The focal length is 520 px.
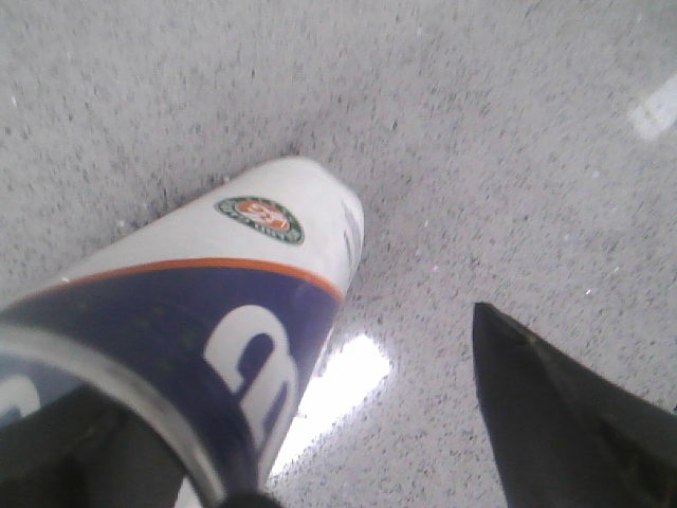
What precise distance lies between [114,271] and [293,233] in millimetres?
64

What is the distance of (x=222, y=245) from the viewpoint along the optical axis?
13.4cm

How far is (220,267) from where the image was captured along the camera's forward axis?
124mm

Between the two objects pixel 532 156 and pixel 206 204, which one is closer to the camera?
pixel 206 204

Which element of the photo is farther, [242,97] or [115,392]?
[242,97]

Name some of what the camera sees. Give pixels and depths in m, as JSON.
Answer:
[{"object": "can", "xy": [212, 286], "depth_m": 0.116}]

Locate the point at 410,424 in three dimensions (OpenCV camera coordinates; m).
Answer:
(0.040, 0.108, 0.290)

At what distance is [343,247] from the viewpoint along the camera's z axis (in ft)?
0.71

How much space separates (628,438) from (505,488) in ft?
0.14

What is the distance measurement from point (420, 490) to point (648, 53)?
1.048 feet

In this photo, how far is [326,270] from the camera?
17.7cm

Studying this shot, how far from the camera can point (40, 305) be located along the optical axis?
0.320ft

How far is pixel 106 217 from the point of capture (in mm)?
281

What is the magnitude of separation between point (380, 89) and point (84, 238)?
7.44 inches

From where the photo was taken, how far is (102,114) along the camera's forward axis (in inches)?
11.36

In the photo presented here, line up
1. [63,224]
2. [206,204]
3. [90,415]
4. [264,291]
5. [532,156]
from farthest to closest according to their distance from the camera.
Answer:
[532,156]
[63,224]
[206,204]
[264,291]
[90,415]

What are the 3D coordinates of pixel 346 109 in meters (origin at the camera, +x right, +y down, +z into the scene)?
(0.004, -0.073, 0.313)

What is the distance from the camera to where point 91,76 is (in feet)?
0.95
